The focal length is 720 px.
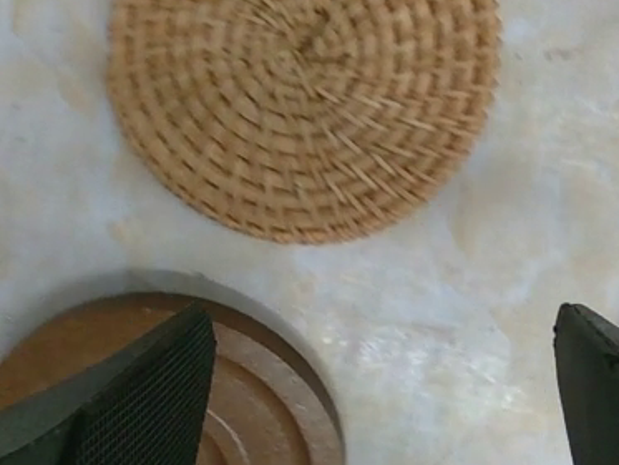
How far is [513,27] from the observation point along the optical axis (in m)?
0.178

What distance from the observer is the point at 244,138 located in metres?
0.185

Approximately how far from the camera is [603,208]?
0.189m

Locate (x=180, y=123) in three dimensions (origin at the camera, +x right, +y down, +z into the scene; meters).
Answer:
(-0.032, -0.028, 0.186)

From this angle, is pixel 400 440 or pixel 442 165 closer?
pixel 442 165

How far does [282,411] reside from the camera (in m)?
0.205

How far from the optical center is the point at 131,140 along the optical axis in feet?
0.619

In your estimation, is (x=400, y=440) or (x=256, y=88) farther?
(x=400, y=440)

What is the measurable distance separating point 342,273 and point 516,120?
6.3 cm

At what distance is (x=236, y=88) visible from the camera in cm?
18.1

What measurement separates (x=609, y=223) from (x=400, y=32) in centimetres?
7.8

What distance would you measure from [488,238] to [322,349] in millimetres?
57

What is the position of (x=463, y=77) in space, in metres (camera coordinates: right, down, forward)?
(0.039, -0.039, 0.176)

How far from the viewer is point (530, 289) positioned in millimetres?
197

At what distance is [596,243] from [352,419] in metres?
0.087

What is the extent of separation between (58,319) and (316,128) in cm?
8.8

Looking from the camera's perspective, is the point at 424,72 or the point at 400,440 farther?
the point at 400,440

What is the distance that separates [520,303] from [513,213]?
2.6 cm

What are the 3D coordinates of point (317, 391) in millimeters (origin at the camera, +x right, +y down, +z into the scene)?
(3, 45, 205)

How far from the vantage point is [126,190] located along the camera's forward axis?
19.9 centimetres

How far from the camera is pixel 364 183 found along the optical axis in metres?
0.186
